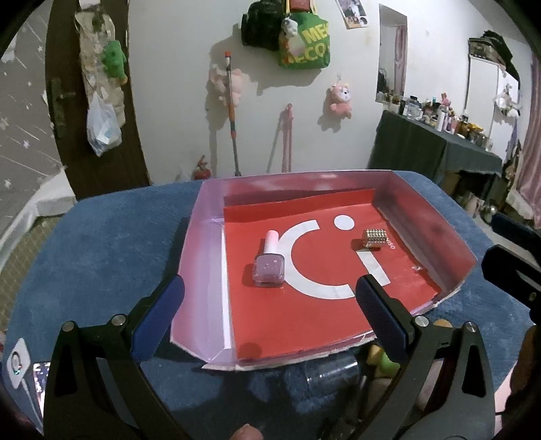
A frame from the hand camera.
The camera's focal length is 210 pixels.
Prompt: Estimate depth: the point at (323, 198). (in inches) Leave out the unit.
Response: 12.7

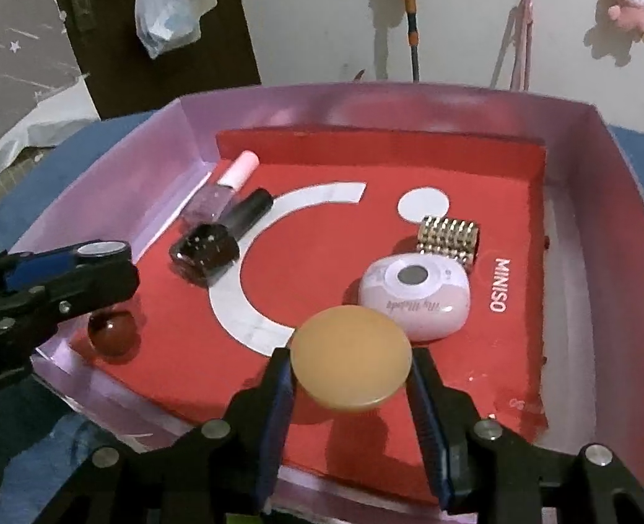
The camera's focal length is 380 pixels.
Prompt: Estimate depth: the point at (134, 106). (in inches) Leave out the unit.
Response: 36.5

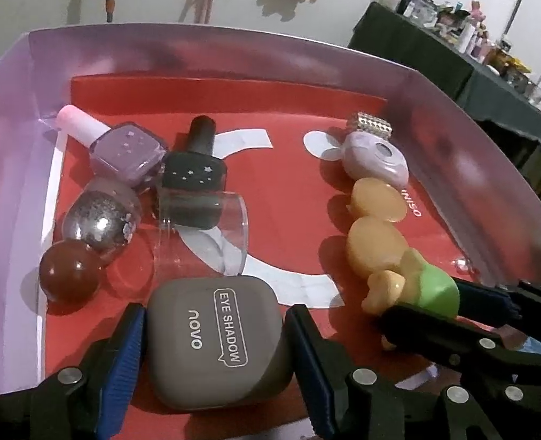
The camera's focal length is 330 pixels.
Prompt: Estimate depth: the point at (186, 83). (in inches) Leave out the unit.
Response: 8.0

